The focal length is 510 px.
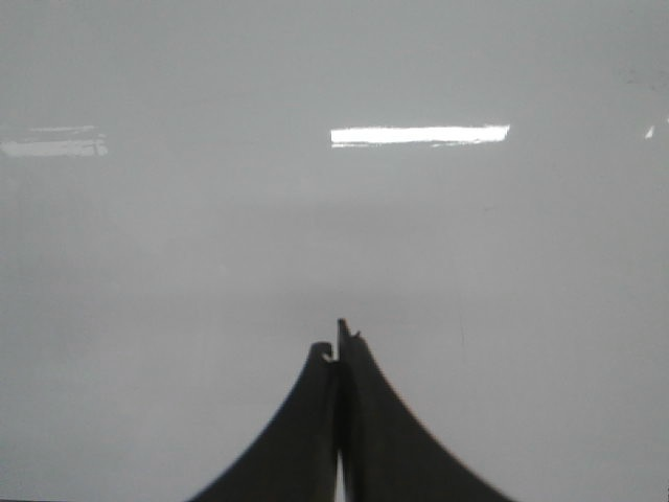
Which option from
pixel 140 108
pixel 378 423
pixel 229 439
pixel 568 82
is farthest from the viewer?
pixel 229 439

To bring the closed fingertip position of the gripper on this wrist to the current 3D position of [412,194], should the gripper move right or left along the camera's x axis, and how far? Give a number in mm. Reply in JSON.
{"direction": "right", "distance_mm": 57}

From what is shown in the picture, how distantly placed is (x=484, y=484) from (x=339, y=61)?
345 mm

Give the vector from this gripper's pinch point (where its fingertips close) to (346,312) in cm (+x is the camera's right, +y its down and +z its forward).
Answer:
(0.9, 2.5, 28.0)

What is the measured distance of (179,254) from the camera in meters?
0.40

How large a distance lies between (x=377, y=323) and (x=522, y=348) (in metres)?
0.11

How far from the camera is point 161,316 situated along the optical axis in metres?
0.41

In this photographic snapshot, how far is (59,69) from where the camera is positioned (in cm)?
38.9

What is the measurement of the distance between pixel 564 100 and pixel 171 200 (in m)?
0.29

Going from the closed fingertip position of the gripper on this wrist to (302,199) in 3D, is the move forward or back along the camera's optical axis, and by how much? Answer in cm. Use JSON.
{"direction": "forward", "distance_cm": 27.0}

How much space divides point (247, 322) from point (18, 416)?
217 mm

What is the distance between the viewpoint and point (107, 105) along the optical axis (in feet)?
1.28

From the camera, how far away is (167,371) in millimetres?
418

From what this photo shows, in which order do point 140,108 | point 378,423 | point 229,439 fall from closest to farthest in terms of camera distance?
point 378,423, point 140,108, point 229,439

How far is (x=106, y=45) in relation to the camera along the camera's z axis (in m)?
0.38

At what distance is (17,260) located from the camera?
0.42m

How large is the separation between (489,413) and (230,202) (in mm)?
258

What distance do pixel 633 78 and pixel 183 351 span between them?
0.39 m

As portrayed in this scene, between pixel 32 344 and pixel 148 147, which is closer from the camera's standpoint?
pixel 148 147

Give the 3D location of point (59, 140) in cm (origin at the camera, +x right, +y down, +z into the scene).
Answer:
(-20.8, -7.5, 39.8)

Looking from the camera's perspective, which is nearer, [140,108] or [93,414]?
[140,108]

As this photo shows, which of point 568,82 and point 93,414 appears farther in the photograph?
point 93,414

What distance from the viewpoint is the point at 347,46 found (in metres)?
0.37

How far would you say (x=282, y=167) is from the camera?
38.4 cm

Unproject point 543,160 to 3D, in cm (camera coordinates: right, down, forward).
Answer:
(15.1, -5.6, 36.9)

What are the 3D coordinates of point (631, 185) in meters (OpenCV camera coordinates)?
(0.213, -0.038, 0.367)

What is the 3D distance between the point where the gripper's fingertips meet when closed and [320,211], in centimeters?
27.5
